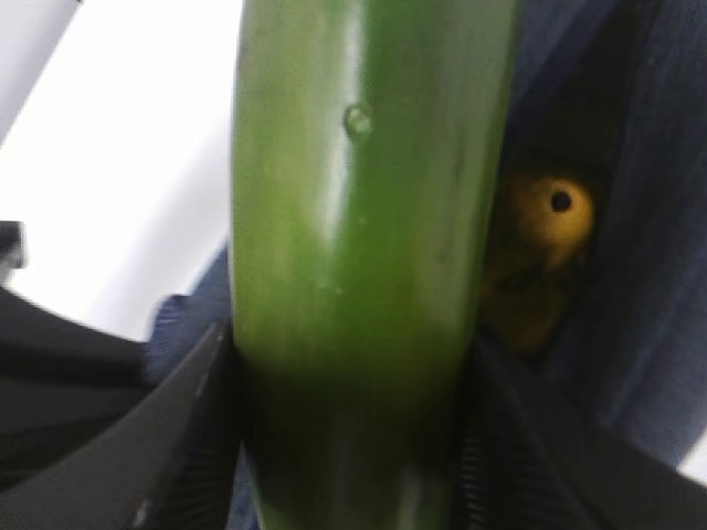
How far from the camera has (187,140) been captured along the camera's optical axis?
429 millimetres

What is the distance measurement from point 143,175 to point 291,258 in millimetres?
395

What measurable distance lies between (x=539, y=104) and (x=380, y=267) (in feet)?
0.19

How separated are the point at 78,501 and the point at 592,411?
105 millimetres

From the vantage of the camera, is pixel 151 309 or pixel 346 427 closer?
pixel 346 427

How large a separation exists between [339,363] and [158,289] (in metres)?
0.35

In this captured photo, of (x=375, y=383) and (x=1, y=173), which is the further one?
(x=1, y=173)

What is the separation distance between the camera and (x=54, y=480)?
0.212 ft

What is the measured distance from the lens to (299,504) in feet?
0.34

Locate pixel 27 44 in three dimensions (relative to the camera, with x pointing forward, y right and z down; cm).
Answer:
(54.3, -32.7, -19.9)

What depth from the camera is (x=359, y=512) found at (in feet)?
0.33

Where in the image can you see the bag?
(641, 221)

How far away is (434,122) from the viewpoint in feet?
0.27

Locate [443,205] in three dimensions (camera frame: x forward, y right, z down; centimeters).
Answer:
(8.7, 1.4, -0.6)

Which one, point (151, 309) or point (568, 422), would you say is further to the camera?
point (151, 309)

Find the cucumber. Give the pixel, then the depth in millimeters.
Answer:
(365,221), 84 millimeters

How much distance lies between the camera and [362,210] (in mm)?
83

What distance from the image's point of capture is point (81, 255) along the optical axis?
457 millimetres

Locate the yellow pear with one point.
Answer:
(541, 254)

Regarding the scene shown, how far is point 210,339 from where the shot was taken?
0.344ft
